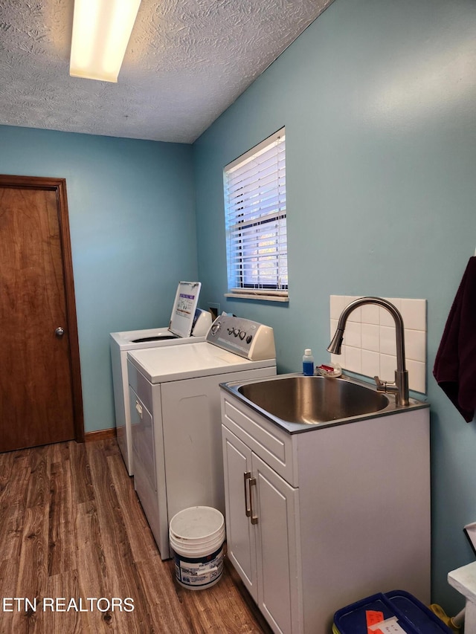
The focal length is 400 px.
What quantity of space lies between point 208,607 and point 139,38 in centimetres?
256

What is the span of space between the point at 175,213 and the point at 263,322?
1.57m

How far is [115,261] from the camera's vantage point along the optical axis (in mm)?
3387

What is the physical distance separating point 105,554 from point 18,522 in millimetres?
650

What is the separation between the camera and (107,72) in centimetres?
204

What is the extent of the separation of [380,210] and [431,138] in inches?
12.0

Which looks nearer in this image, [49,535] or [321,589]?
[321,589]

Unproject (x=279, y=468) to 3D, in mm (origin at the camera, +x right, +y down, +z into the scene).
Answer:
(136, 499, 1324)

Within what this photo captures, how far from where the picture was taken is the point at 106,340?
340cm

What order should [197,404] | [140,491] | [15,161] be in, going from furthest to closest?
[15,161] > [140,491] > [197,404]

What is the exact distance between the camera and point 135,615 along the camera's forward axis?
163cm

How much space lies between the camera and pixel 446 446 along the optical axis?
1.35m

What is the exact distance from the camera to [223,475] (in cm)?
202

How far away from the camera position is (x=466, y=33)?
1168 millimetres

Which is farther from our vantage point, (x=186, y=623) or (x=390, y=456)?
(x=186, y=623)

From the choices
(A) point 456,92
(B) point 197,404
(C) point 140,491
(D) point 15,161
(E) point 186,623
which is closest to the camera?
(A) point 456,92

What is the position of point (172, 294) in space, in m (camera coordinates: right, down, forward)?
(-0.59, -0.20, 3.61)

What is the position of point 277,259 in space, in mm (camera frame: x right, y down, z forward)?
(229, -341, 2365)

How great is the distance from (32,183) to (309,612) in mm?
3221

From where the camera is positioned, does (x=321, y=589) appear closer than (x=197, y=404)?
Yes

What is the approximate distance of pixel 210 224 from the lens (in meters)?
3.26

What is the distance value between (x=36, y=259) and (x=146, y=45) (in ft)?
6.24

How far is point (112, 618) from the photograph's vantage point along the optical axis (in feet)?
5.34
